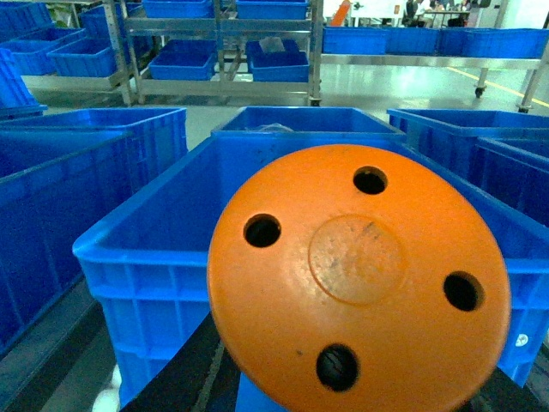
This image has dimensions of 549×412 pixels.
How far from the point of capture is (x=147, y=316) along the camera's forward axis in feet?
0.713

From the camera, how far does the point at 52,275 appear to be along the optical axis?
41.2cm

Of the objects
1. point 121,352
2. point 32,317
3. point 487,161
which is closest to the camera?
point 121,352

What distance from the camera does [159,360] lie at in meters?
0.230

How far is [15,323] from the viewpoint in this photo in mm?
352

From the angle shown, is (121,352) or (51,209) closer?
(121,352)

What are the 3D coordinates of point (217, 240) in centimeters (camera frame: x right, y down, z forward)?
(-1.4, 0.6, 7.5)

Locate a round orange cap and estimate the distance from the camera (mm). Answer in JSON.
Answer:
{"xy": [356, 284], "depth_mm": 71}

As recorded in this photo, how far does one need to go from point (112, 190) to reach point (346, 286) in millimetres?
573

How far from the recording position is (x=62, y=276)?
42.9 centimetres

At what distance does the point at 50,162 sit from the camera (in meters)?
0.408

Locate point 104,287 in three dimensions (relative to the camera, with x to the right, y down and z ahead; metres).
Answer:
(-0.109, 0.046, 0.212)

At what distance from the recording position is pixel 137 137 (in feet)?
2.324

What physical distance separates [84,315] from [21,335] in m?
0.062

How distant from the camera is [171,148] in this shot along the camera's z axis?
0.909 m

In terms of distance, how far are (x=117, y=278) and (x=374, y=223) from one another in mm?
183

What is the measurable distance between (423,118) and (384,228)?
80.0cm

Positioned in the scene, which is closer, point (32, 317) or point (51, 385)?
point (51, 385)
